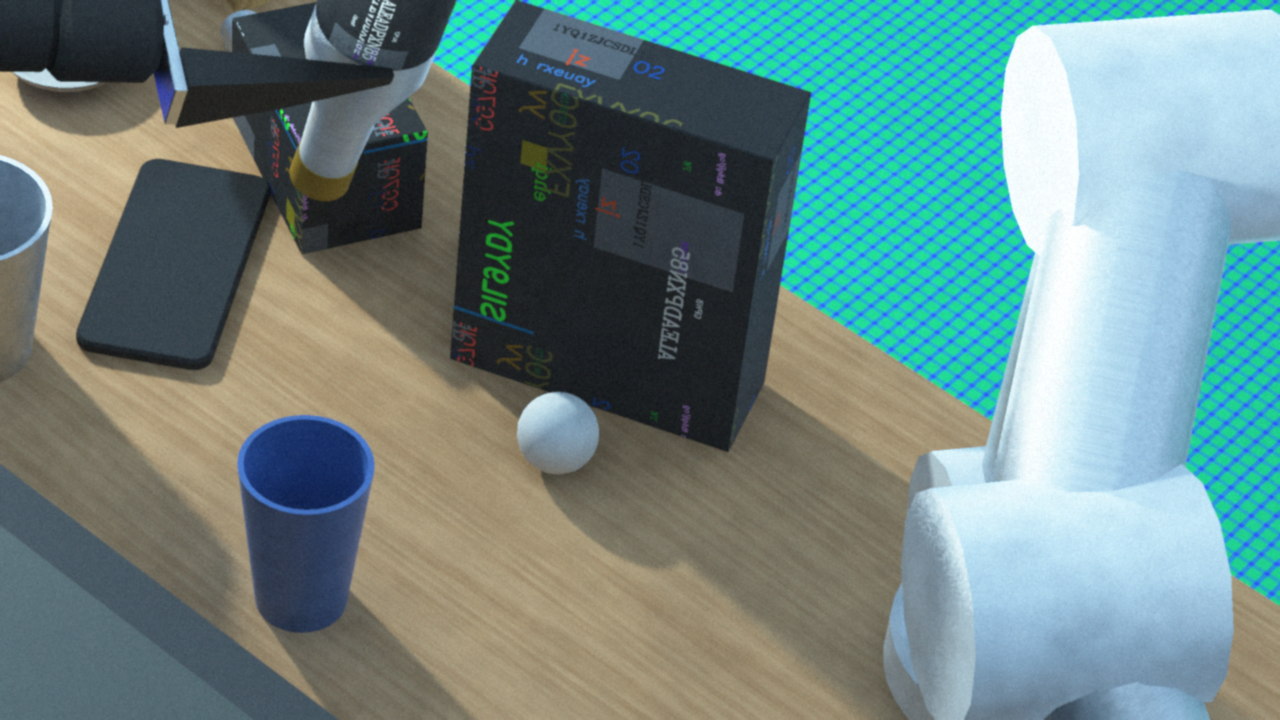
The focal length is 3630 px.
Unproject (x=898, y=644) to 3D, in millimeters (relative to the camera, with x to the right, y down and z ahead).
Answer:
(128, 141, 1793)

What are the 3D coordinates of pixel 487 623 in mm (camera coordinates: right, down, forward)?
(-77, 132, 1822)

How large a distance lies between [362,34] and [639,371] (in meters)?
0.322

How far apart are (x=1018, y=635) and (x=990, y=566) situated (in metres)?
0.029

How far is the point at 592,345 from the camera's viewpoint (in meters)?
1.905

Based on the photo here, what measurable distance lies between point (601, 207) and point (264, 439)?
0.212 metres

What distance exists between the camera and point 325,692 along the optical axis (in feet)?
5.843

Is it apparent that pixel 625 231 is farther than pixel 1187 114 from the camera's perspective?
Yes

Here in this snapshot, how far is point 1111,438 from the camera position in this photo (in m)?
1.467

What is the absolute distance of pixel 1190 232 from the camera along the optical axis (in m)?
1.507

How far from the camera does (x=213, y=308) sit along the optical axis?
195.2 cm

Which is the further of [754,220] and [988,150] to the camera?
[988,150]

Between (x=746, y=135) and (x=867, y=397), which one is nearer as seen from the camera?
(x=746, y=135)

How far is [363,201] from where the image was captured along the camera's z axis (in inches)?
78.33

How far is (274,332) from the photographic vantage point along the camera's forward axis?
1.955m

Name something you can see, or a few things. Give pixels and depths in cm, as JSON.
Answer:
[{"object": "box", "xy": [624, 222], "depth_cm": 183.9}, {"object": "ball", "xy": [558, 433], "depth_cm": 186.9}]

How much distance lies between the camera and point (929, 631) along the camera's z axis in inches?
58.38

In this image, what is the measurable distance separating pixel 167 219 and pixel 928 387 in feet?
1.404
